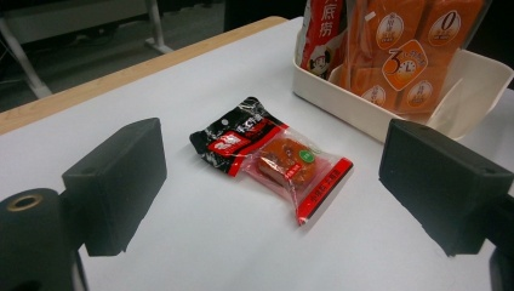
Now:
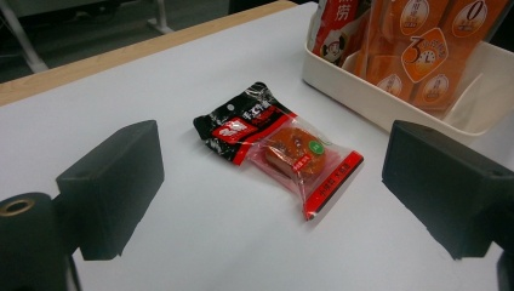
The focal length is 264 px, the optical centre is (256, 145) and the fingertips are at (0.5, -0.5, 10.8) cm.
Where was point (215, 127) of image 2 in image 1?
[210, 142]
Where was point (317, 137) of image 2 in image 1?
[307, 146]
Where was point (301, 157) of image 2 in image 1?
[292, 165]
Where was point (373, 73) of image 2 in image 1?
[357, 85]
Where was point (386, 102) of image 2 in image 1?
[370, 111]
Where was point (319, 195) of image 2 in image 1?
[310, 201]
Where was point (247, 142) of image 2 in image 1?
[241, 154]
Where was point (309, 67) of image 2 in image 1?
[298, 80]
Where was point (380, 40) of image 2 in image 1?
[360, 55]
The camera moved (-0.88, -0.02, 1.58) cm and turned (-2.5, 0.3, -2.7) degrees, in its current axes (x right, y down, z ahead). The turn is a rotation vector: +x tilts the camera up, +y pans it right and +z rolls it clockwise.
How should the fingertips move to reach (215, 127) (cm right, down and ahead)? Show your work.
Same point in image 1: (210, 142)
Lens distortion: small
With the camera's turn undone = (210, 142) rotated by (2.5, -0.3, 2.7) degrees = (209, 128)
Disparity in x = 209 − 215 = -6 px, too small to triangulate
Estimated depth ≈ 27.5 cm
Right of the camera = (x − centre x) × depth ÷ focal length = (215 − 256) × 27.5 ÷ 264 = -4.3 cm
Down from the camera = (y − centre y) × depth ÷ focal length = (127 − 145) × 27.5 ÷ 264 = -1.9 cm
From the fingertips = (right, down, depth) − fingertips = (-4.3, -1.9, 27.5) − (0.5, -0.5, 10.8) = (-4.8, -1.4, 16.7) cm
Between the fingers? no
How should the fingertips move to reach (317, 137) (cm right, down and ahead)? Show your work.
Same point in image 1: (307, 146)
Lens distortion: small
With the camera's turn undone = (307, 146) rotated by (2.5, -0.3, 2.7) degrees = (306, 137)
Disparity in x = 306 − 317 = -11 px
Pixels from centre = 306 − 256 = 50 px
Depth = (focal length × move right − pixels from centre × move ahead) ÷ disparity = (264 × (-0.88) − 50 × 1.58) ÷ (-11) = (-232.32 − 79) ÷ (-11) = -311.32 ÷ (-11) = 28.3 cm
Right of the camera = (x − centre x) × depth ÷ focal length = (317 − 256) × 28.3 ÷ 264 = 6.5 cm
Down from the camera = (y − centre y) × depth ÷ focal length = (137 − 145) × 28.3 ÷ 264 = -0.9 cm
From the fingertips = (right, down, depth) − fingertips = (6.5, -0.9, 28.3) − (0.5, -0.5, 10.8) = (6.0, -0.4, 17.5) cm
Between the fingers? no
